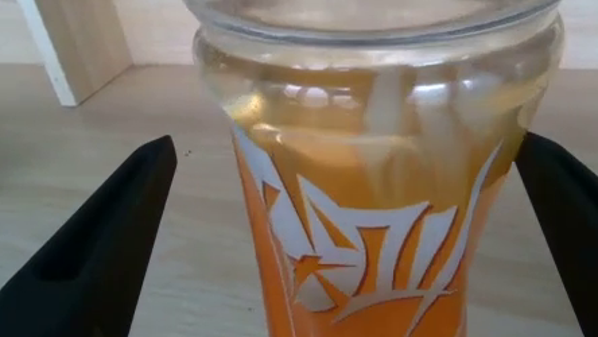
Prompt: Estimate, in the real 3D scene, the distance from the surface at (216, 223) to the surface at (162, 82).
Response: Approx. 20.2 cm

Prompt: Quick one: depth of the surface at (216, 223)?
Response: Approx. 26.2 cm

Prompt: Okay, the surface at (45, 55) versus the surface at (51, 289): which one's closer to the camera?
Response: The surface at (51, 289)

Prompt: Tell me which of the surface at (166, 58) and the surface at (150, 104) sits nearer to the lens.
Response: The surface at (150, 104)

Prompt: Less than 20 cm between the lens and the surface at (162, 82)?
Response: No

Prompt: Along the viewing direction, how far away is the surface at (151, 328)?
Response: Approx. 21.2 cm

